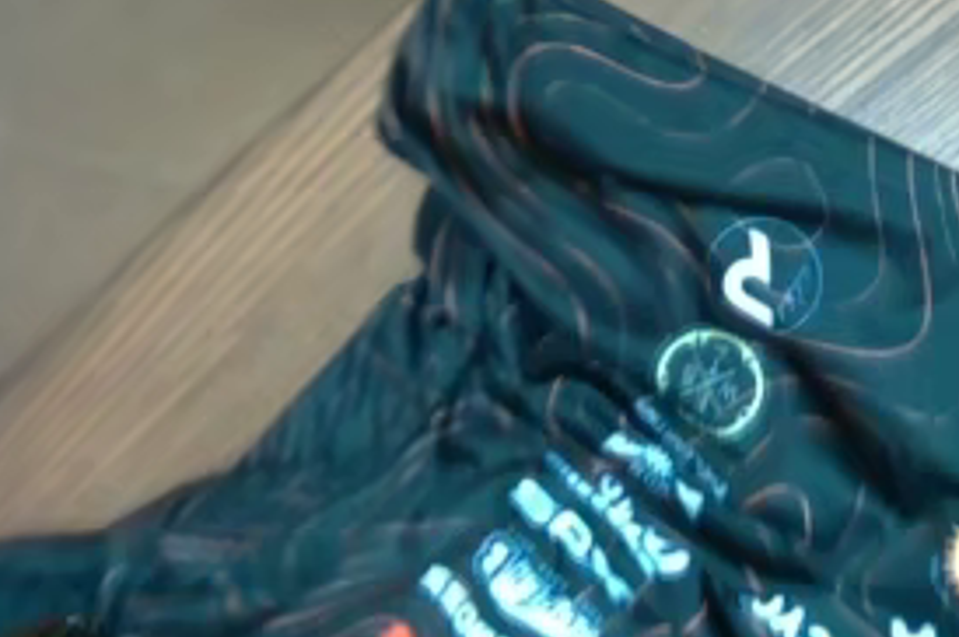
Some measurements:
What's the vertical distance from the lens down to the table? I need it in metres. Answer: The lens's height over the table is 0.428 m.
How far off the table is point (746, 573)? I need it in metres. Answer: Measured up from the table, point (746, 573) is at 0.000 m.
